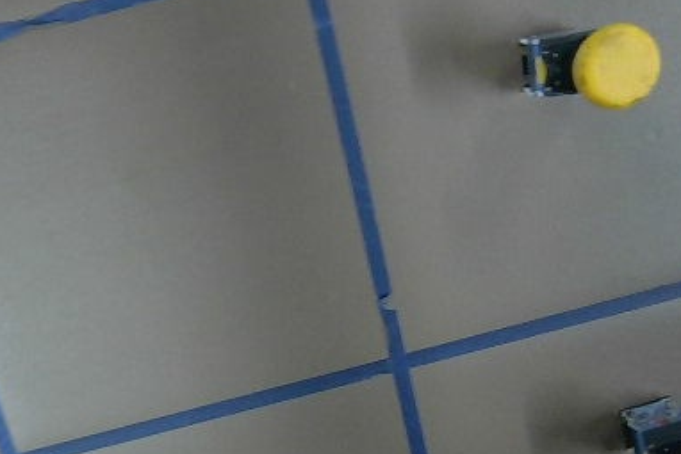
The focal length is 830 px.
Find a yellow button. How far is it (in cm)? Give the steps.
Pixel: (619, 56)
Edge pixels: (573, 65), (660, 65)
Size in pixels = 660 - 573 = 87 px
Physical size ≈ 3.9 cm
Distance from the camera = focal length × physical size / size in pixels = 830 × 3.9 / 87 = 37.2 cm
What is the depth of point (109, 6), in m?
0.425
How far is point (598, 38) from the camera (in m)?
0.370
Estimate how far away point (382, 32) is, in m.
0.435
